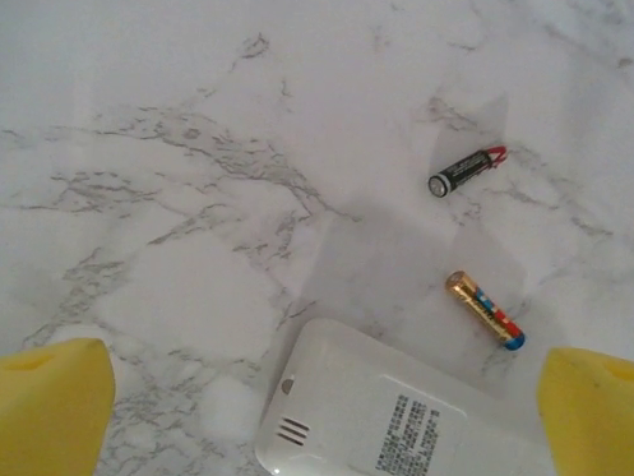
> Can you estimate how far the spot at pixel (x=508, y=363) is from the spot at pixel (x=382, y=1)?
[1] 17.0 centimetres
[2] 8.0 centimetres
1
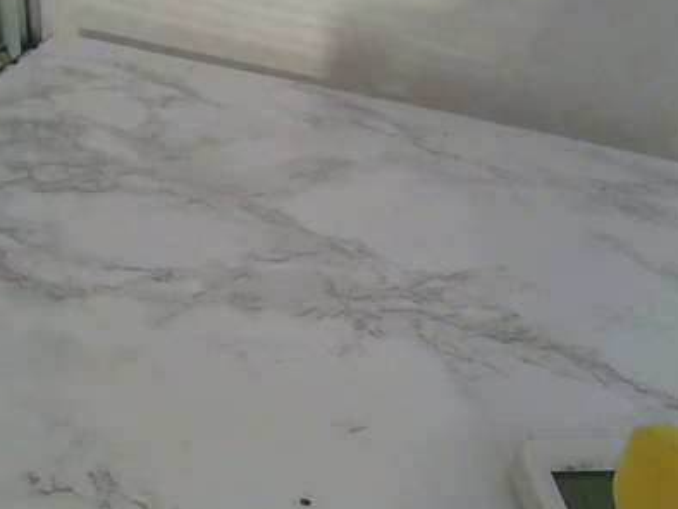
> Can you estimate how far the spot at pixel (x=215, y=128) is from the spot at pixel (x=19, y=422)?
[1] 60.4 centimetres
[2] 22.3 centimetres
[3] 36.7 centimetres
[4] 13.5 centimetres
2
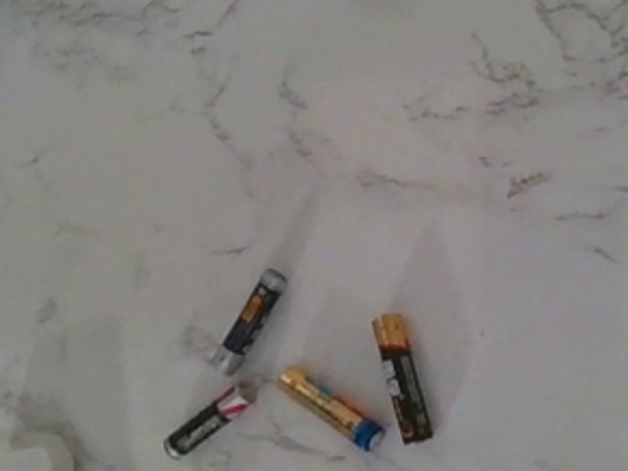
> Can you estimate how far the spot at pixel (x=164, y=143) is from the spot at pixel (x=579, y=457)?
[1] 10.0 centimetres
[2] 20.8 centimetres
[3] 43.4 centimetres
2
